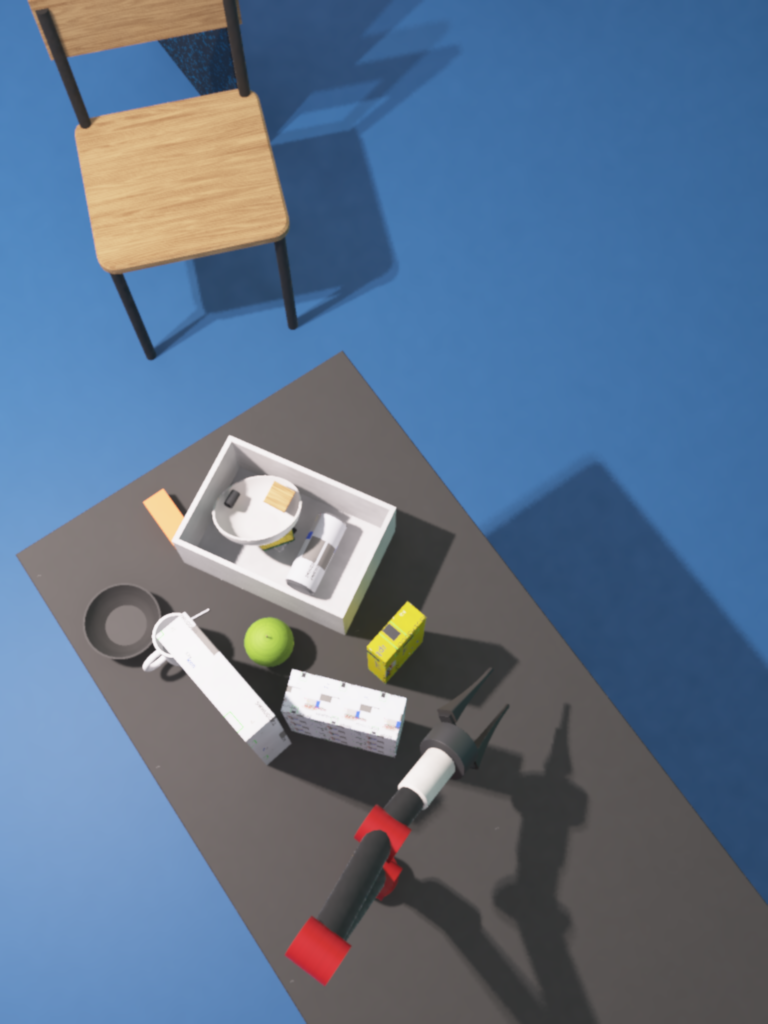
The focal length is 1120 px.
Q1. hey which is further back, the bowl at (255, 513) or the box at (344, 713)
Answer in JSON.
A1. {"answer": "bowl"}

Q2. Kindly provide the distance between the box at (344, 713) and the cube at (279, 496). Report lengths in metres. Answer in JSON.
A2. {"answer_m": 0.39}

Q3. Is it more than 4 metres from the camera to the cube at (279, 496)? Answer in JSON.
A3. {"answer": false}

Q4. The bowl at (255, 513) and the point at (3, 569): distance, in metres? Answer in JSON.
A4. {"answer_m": 1.14}

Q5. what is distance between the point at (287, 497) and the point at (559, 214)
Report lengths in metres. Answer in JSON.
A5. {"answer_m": 1.63}

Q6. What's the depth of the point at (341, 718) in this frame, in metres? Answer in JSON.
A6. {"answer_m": 1.60}

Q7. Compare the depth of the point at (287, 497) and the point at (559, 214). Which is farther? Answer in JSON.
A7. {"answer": "point at (559, 214)"}

